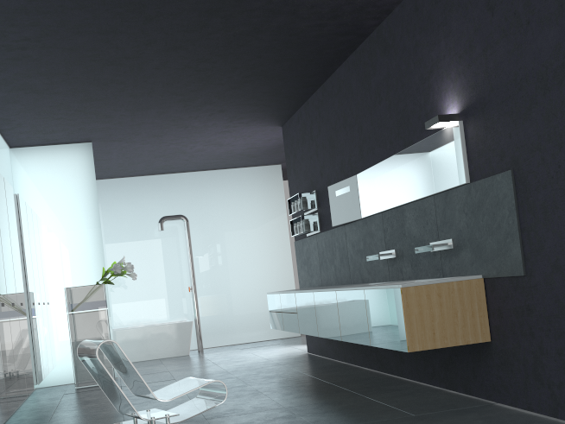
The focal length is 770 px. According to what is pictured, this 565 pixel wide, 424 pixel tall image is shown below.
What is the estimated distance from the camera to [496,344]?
6.31m

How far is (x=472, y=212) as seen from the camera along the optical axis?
6511 mm

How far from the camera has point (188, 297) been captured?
16058 mm

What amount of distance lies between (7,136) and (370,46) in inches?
224

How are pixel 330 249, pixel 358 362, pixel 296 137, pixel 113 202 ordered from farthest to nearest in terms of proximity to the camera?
pixel 113 202 → pixel 296 137 → pixel 330 249 → pixel 358 362

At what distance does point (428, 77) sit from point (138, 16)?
2.72 m

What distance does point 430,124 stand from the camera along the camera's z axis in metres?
6.75

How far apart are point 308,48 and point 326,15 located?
40.3 inches

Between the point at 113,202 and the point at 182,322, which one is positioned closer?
the point at 182,322

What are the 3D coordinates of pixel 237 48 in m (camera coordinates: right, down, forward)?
(-0.50, -1.77, 8.46)

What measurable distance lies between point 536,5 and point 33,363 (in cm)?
641

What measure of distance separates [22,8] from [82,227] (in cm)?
584

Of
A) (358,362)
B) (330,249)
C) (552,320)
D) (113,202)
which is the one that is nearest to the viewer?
(552,320)

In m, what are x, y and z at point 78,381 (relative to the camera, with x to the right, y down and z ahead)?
(-2.99, 2.48, 10.98)

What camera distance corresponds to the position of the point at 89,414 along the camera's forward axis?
8.31 m

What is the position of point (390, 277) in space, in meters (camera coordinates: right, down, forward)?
(1.19, 0.73, 8.51)

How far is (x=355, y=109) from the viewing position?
923 cm

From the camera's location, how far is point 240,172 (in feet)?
54.5

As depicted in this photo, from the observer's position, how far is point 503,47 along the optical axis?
5.88m

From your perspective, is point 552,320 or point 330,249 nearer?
point 552,320

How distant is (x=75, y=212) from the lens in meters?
12.0

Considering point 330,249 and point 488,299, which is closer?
point 488,299

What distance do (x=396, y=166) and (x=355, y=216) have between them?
1.49 metres
